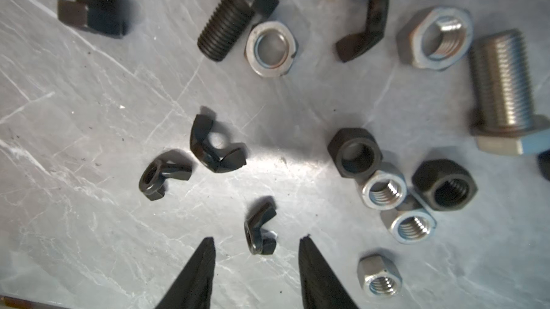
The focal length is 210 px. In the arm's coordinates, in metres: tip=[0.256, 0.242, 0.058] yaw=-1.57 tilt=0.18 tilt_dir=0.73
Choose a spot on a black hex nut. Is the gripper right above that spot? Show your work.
Black hex nut: pixel (444, 183)
Spot straight below the gripper: (267, 190)
Error right in the picture ~ 0.099 m
Error up in the picture ~ 0.016 m
Picture right, in the arm's axes = (cos(yaw), sin(yaw)) = (cos(-1.57), sin(-1.57)) = (0.001, -1.000)
Picture up, in the arm's axes = (-sin(yaw), cos(yaw)) = (1.000, 0.001)
Move = error right * picture right + error up * picture up = 0.099 * (0.001, -1.000) + 0.016 * (1.000, 0.001) = (0.016, -0.099) m
New position = tip + move = (0.256, 0.242) + (0.016, -0.099) = (0.272, 0.143) m
Length of the move = sqrt(0.016**2 + (-0.099)**2) = 0.100 m
Lined up (within 0.02 m)? 0.100 >= 0.02, so no
